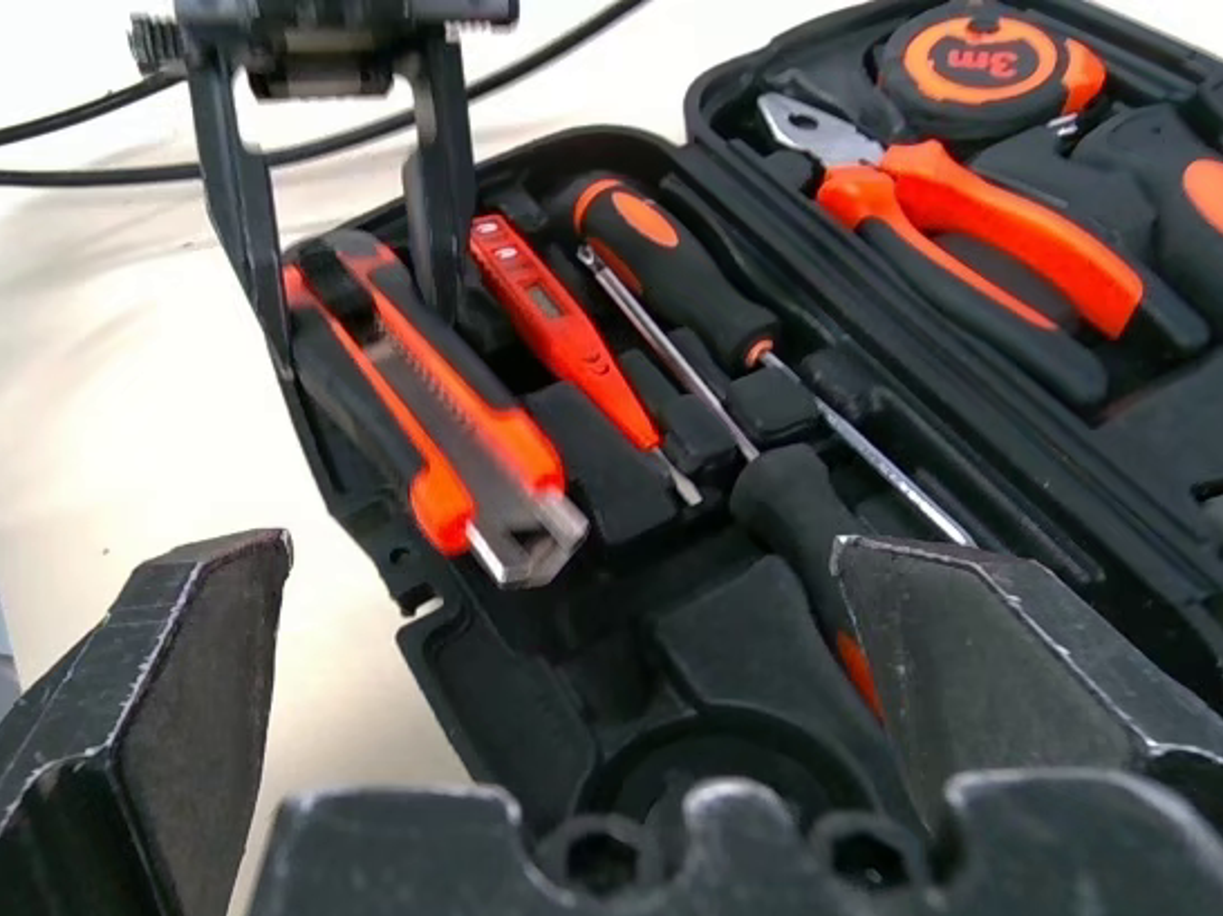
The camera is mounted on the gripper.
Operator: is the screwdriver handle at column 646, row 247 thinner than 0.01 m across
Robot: no
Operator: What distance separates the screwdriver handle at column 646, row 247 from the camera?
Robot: approximately 257 mm
